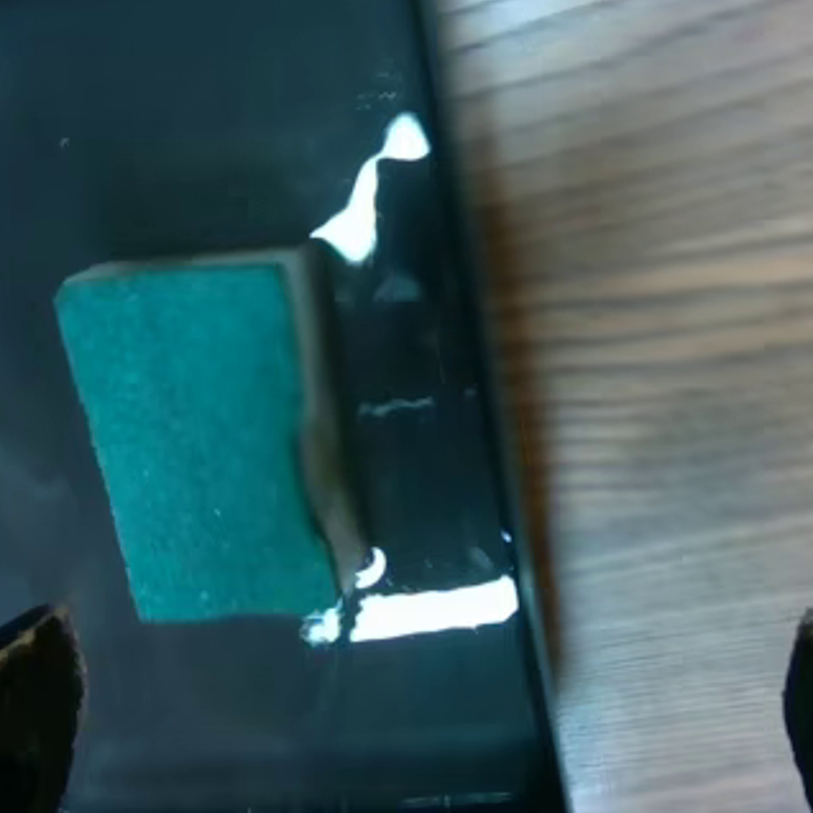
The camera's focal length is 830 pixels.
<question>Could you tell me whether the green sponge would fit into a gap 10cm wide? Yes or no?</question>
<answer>yes</answer>
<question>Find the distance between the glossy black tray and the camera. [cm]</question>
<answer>20.4cm</answer>
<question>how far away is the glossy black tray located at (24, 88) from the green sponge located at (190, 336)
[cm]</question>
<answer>7.8cm</answer>
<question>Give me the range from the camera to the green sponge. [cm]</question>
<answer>19.0cm</answer>
